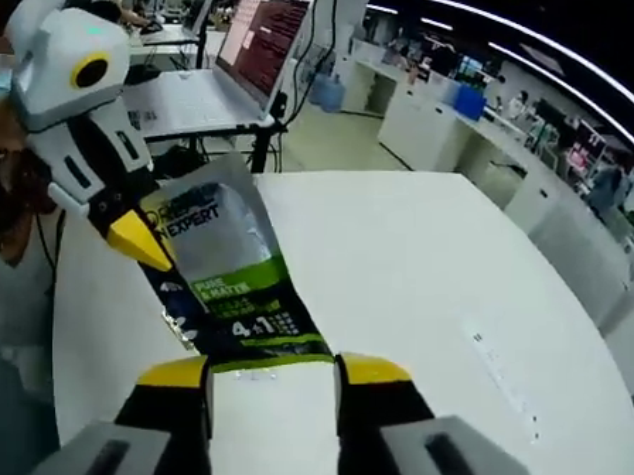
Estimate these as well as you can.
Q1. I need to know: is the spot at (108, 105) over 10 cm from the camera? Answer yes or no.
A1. yes

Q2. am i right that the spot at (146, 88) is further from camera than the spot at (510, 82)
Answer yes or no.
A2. no

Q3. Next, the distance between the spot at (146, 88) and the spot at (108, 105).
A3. 46.0 cm

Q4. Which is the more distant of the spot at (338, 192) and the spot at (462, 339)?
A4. the spot at (338, 192)

